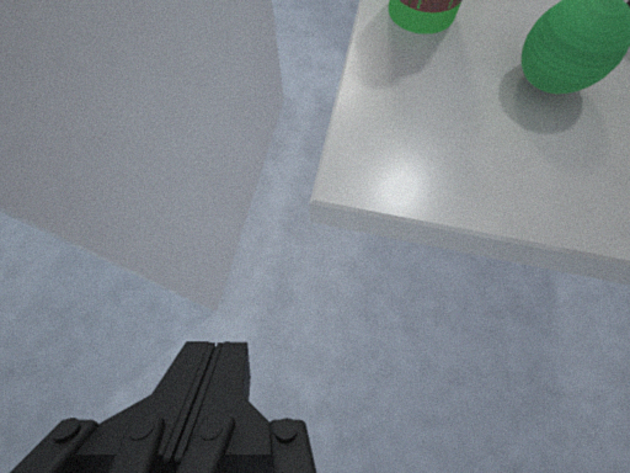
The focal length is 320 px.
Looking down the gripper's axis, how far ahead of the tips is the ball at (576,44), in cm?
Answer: 12.0 cm.
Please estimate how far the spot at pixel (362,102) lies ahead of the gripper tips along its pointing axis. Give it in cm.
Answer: 14.9 cm.
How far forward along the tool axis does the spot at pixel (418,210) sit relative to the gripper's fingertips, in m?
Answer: 0.096 m.
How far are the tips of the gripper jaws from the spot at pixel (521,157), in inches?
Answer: 7.7 in.
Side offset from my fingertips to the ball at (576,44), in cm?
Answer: Right by 16.5 cm.
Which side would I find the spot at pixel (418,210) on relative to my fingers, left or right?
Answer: Right.
